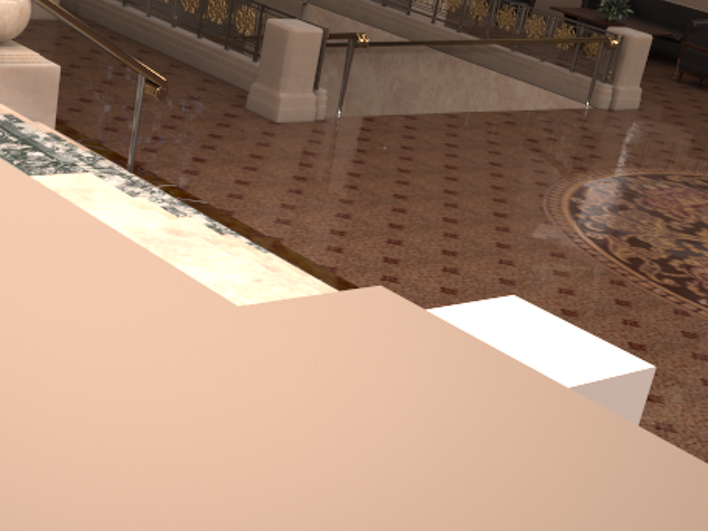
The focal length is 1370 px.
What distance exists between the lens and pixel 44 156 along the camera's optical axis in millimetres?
6576

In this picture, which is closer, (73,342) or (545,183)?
(73,342)

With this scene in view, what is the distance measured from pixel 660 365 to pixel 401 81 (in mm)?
9709

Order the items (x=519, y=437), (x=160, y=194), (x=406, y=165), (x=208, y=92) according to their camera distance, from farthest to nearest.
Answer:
(x=208, y=92) > (x=406, y=165) > (x=160, y=194) > (x=519, y=437)

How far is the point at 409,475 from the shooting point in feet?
13.6

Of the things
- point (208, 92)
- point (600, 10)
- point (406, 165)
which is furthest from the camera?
point (600, 10)

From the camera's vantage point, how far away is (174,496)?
3770 millimetres

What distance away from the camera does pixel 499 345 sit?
5774 mm

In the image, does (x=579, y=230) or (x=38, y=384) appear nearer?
(x=38, y=384)

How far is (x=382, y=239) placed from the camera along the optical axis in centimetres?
954

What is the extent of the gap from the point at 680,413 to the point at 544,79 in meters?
8.76

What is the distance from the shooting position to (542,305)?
8.88 m

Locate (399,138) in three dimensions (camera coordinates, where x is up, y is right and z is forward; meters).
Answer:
(1.11, 0.40, 12.38)

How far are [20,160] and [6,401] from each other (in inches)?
100

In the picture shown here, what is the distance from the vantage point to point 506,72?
1624 cm

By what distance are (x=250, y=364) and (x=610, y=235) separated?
6.47m

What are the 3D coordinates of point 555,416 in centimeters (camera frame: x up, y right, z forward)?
(-53, 70, 479)

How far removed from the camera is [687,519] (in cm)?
424

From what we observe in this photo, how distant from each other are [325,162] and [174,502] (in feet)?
24.9

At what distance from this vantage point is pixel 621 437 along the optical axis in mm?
4738

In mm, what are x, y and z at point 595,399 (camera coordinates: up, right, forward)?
(-555, 991, 5657)

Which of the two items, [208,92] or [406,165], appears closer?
[406,165]

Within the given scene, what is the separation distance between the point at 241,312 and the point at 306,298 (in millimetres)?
359
